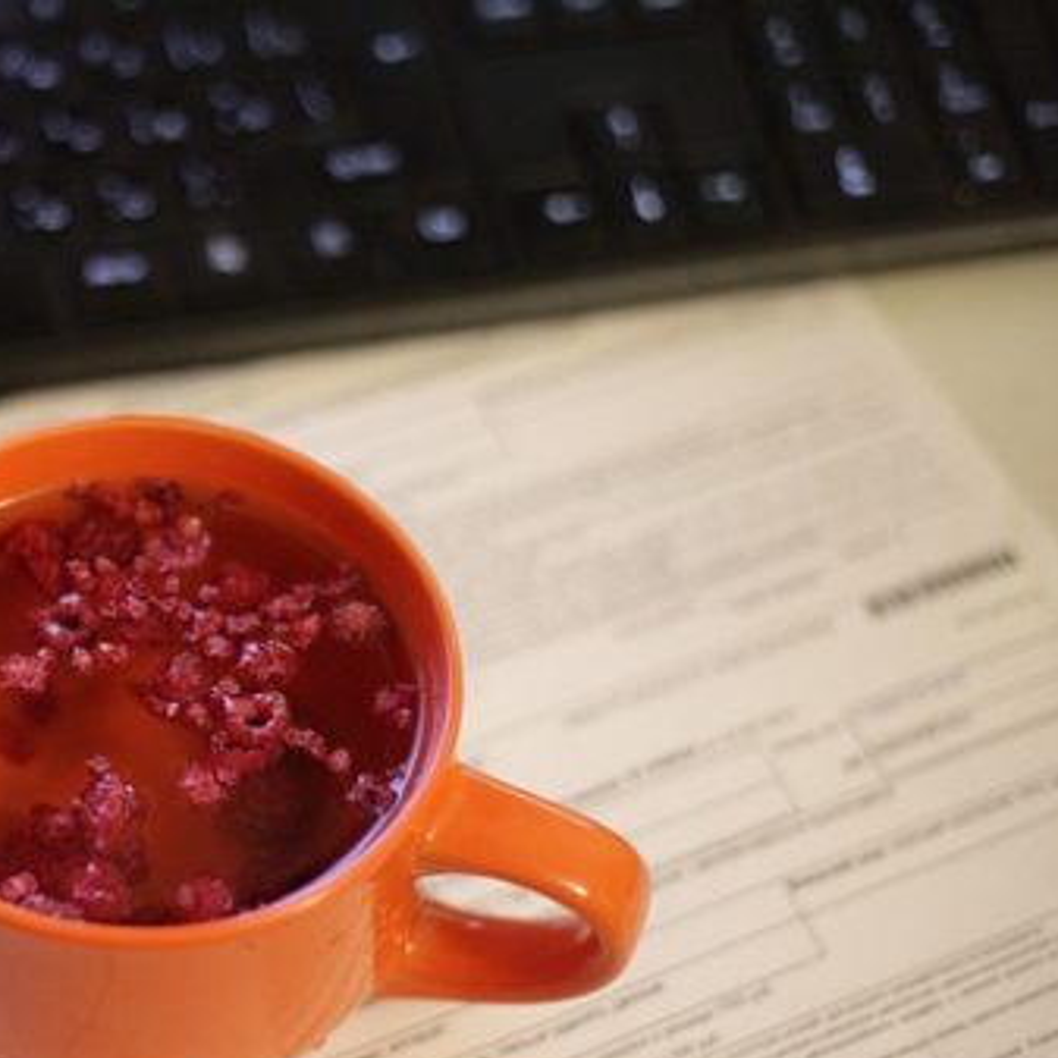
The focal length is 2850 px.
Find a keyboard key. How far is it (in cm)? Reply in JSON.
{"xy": [437, 240], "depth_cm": 50.5}
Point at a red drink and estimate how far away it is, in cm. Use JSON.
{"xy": [139, 707], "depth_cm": 41.4}
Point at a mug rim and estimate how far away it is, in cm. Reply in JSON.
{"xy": [130, 933], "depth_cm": 37.4}
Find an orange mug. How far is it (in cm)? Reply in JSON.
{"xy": [255, 952], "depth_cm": 38.0}
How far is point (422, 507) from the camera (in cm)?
49.8
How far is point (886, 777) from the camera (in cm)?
46.5
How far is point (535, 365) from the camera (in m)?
0.515
